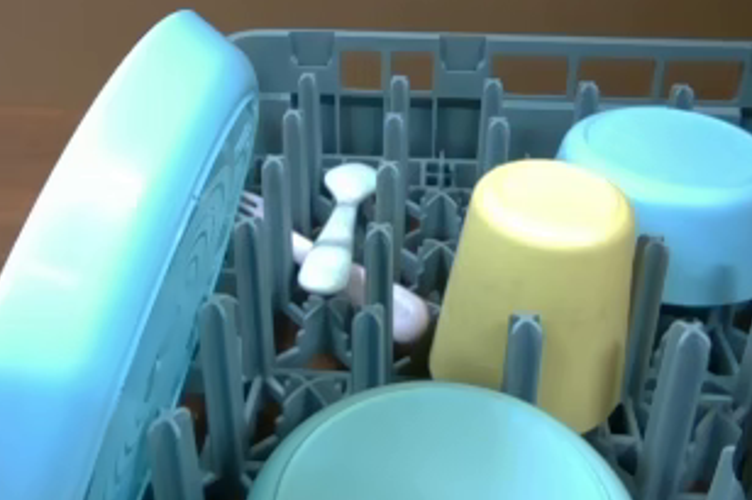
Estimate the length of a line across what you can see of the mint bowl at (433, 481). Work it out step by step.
Real span ≈ 9.0 cm
Opposite edges: (255, 480), (618, 480)
Span in the image = 618 - 255 = 363 px
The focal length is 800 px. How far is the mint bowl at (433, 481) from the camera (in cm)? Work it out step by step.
Distance from the camera = focal length * real span / span in the image = 800 * 9.0 / 363 = 19.8 cm
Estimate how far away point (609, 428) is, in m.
0.317
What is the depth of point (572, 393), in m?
0.276
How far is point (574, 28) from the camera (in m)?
0.594
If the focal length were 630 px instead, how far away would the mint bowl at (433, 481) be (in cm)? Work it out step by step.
Distance from the camera = focal length * real span / span in the image = 630 * 9.0 / 363 = 15.6 cm
